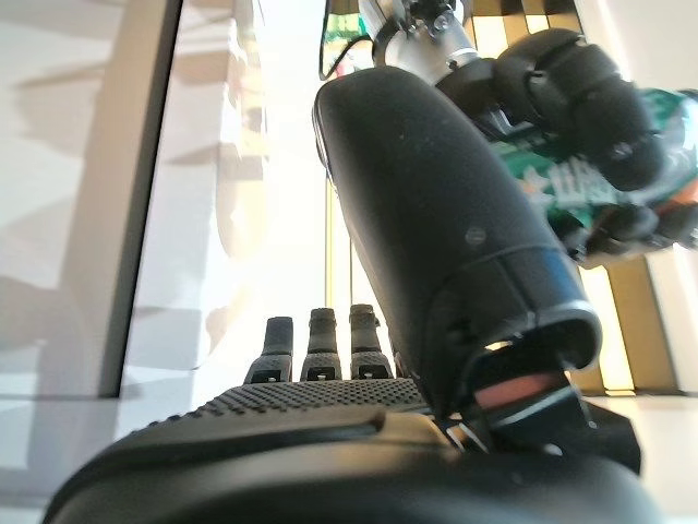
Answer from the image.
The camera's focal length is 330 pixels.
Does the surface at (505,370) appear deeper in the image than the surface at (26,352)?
No
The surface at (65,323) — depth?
Approximately 21.6 centimetres
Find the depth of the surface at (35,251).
Approximately 23.2 centimetres
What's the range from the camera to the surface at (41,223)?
Approximately 23.7 centimetres
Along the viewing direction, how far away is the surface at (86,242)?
Approximately 23.0 centimetres
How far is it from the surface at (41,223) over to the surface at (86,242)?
Approximately 4.2 centimetres
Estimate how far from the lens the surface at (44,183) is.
Approximately 24.5 centimetres
